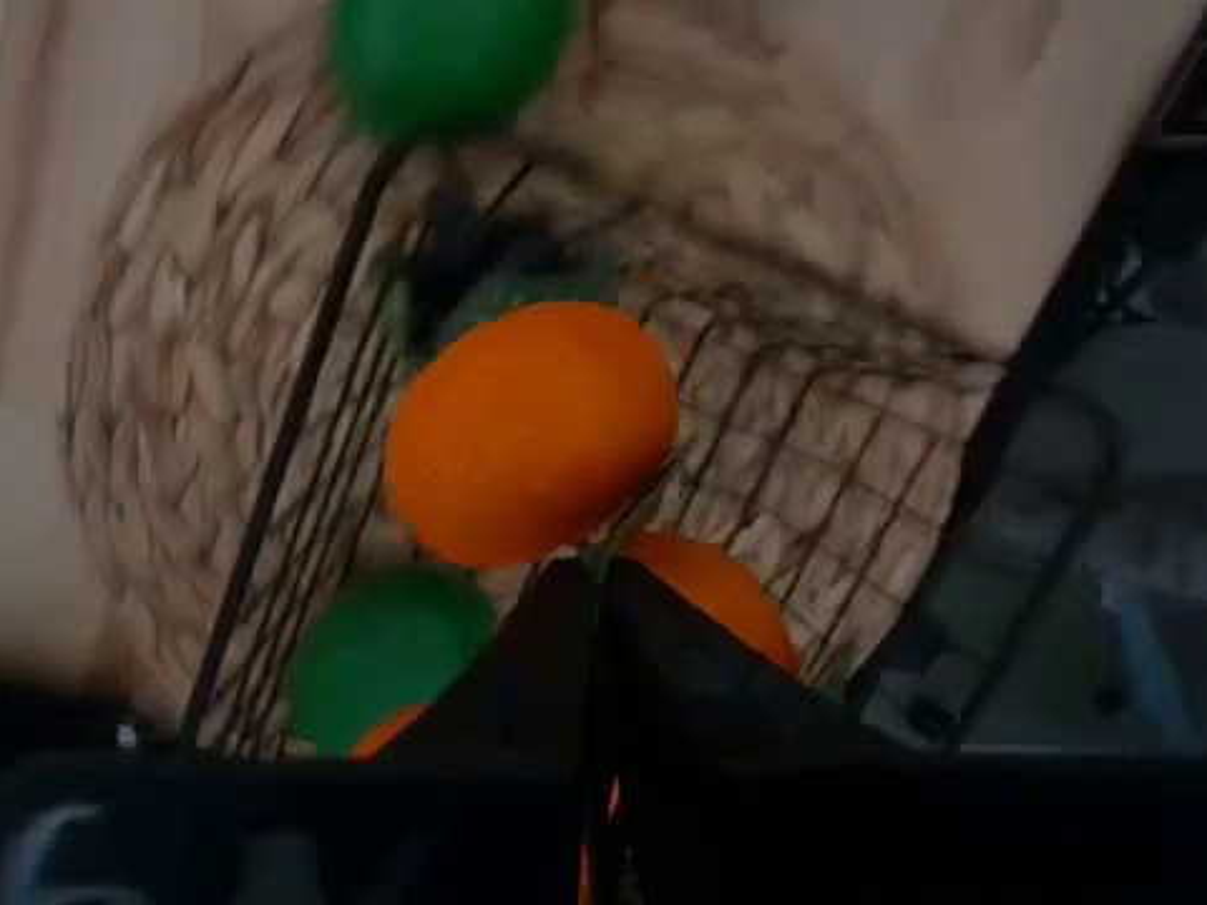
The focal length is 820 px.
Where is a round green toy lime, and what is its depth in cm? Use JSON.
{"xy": [443, 61], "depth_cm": 24.0}
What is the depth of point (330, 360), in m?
0.322
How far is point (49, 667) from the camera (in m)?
0.356
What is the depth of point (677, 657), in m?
0.076
